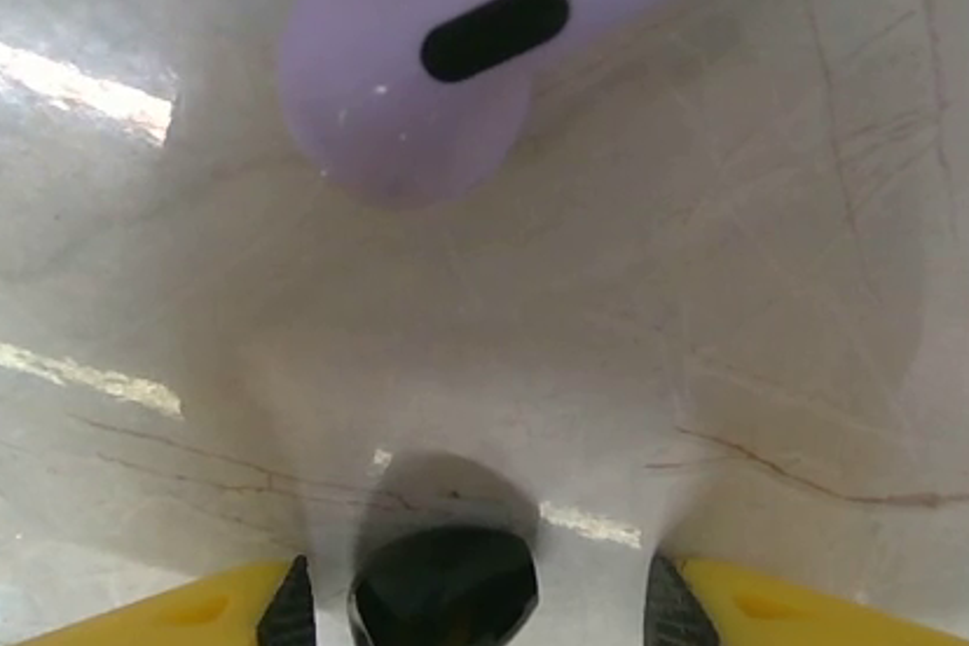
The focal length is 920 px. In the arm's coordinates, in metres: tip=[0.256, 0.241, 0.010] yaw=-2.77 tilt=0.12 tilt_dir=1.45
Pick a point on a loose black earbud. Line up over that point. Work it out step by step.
Loose black earbud: at (441, 605)
Spot straight below the gripper: (478, 607)
Gap right in the image ≈ -0.003 m
Gap up in the image ≈ 0.009 m
Image right, in the arm's axes = (cos(yaw), sin(yaw)) = (cos(-2.77), sin(-2.77)) = (-0.932, -0.363)
Image up, in the arm's axes = (-sin(yaw), cos(yaw)) = (0.363, -0.932)
Move = gap right · image right + gap up · image up = -0.003 · (-0.932, -0.363) + 0.009 · (0.363, -0.932) = (0.006, -0.007) m
Target = tip + move = (0.256, 0.241) + (0.006, -0.007) = (0.262, 0.234) m
Length of the move = √(0.006² + (-0.007)²) = 0.009 m
Lined up before the move (within 0.02 m)? 0.009 < 0.02, so yes
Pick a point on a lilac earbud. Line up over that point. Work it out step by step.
Lilac earbud: at (452, 73)
Spot straight below the gripper: (478, 607)
Gap right in the image ≈ 0.001 m
Gap up in the image ≈ 0.062 m
Image right, in the arm's axes = (cos(yaw), sin(yaw)) = (cos(-2.77), sin(-2.77)) = (-0.932, -0.363)
Image up, in the arm's axes = (-sin(yaw), cos(yaw)) = (0.363, -0.932)
Move = gap right · image right + gap up · image up = 0.001 · (-0.932, -0.363) + 0.062 · (0.363, -0.932) = (0.022, -0.058) m
Target = tip + move = (0.256, 0.241) + (0.022, -0.058) = (0.278, 0.183) m
Length of the move = √(0.022² + (-0.058)²) = 0.062 m
Lined up before the move (within 0.02 m)? 0.062 ≥ 0.02, so no
